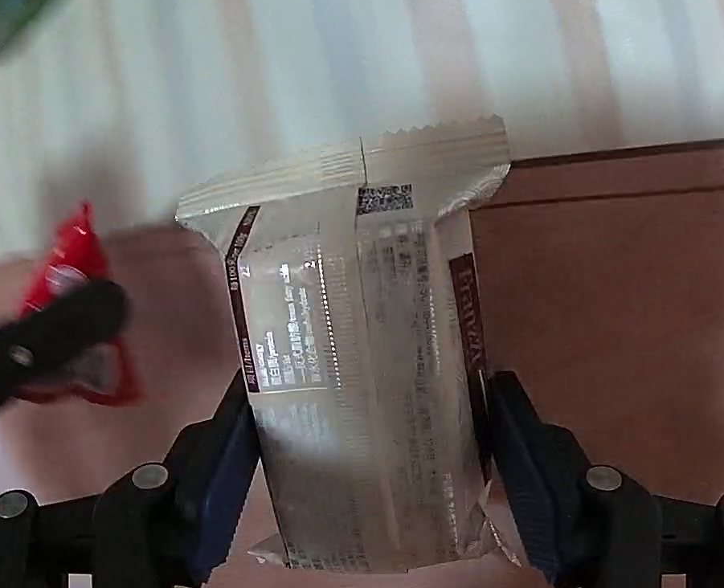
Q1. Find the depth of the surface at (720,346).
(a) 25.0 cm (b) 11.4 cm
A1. (b)

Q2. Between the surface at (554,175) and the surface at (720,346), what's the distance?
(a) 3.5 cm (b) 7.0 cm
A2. (b)

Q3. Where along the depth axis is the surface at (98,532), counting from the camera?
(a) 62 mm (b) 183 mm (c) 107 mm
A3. (a)

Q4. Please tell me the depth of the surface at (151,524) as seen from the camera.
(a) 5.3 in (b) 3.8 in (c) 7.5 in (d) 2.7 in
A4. (d)

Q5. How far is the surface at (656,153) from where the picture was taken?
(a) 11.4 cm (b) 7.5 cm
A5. (a)

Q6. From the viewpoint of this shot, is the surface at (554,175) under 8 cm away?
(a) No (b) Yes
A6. (a)

